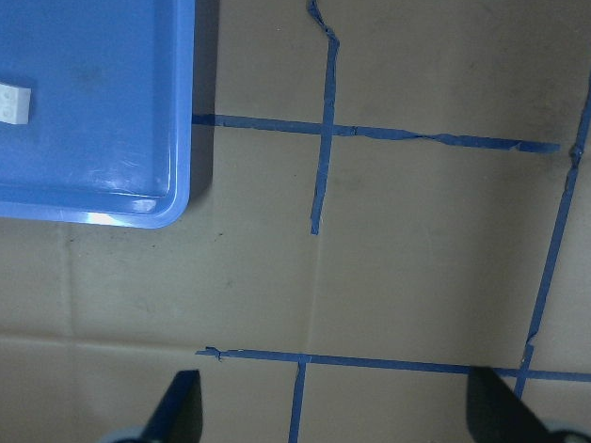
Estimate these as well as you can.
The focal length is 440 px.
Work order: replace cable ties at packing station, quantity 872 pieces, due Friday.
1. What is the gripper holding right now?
Nothing
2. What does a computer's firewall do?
Filters network traffic
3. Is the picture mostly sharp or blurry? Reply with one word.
Sharp
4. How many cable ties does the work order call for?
The work order calls for 872 pieces.
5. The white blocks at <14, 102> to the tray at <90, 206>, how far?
11.0 cm.
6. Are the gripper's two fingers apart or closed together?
Apart
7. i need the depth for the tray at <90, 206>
40.3 cm.
